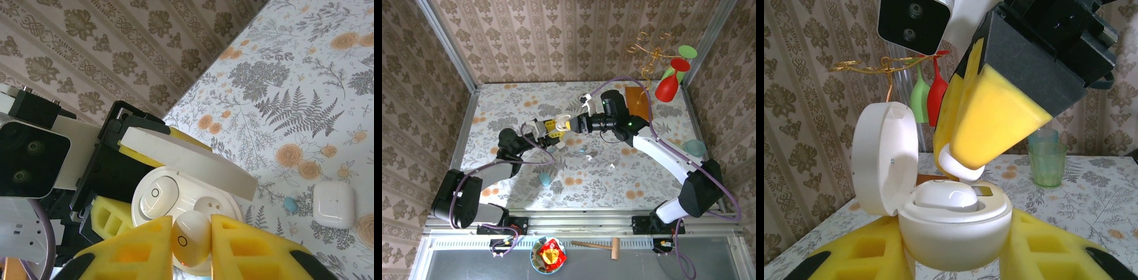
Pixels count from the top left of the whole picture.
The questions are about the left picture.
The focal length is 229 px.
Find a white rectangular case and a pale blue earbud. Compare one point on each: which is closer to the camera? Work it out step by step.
White rectangular case: pixel (334, 204), depth ~ 28.0 cm
Pale blue earbud: pixel (289, 204), depth ~ 32.1 cm
Comparison: 28.0 < 32.1
Answer: white rectangular case
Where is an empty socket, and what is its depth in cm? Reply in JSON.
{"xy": [209, 207], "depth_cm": 10.2}
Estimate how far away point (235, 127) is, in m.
0.47
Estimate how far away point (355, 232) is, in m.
0.27
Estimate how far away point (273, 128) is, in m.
0.41
